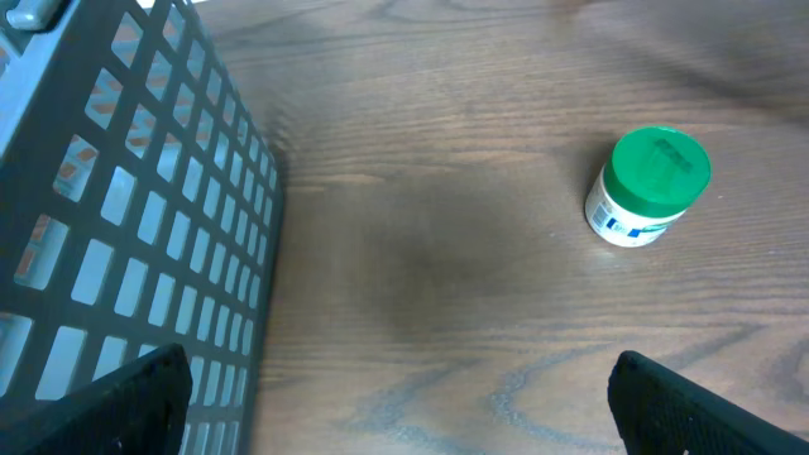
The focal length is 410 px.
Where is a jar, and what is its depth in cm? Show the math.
Location: (652, 178)
Edges: (604, 238), (685, 134)
Apparent size = sqrt((685 - 604)**2 + (238 - 134)**2) = 132 px
True size ~ 9.9 cm
Distance = focal length * true size / apparent size = 410 * 9.9 / 132 = 30.8 cm
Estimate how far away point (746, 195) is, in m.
0.36
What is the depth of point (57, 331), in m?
0.15
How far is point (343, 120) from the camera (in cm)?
45.4
